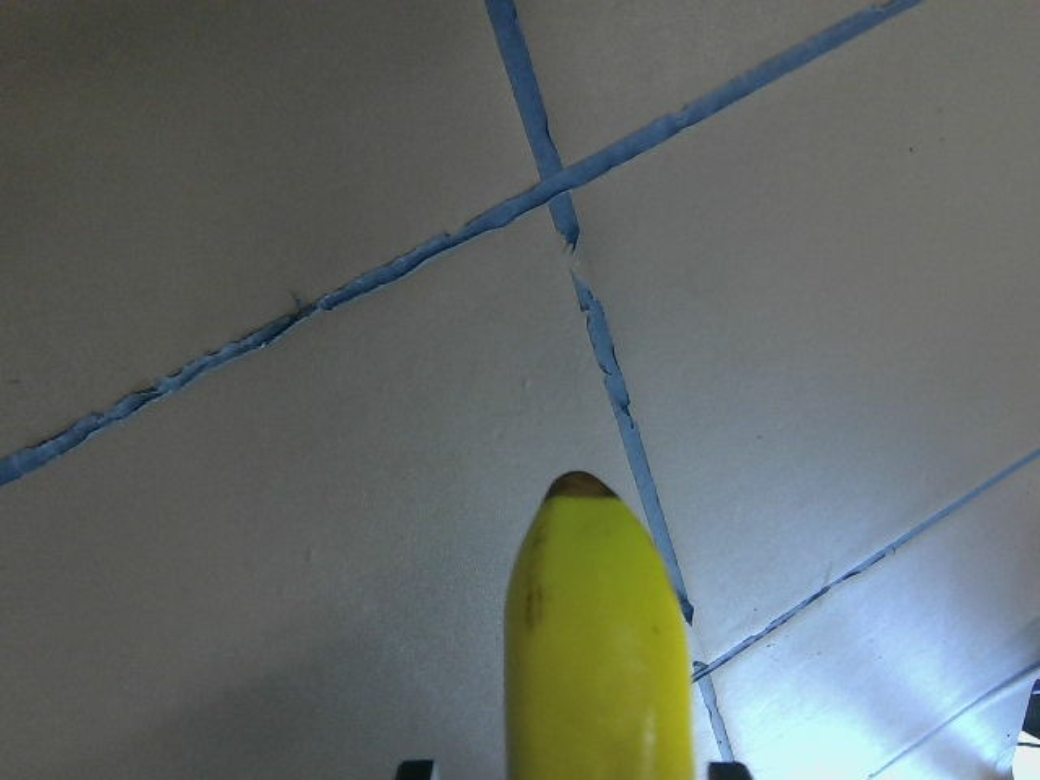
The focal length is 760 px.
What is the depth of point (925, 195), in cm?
39.7
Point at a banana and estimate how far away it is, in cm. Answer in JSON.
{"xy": [597, 658], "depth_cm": 13.6}
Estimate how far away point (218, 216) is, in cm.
25.4
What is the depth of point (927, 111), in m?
0.367
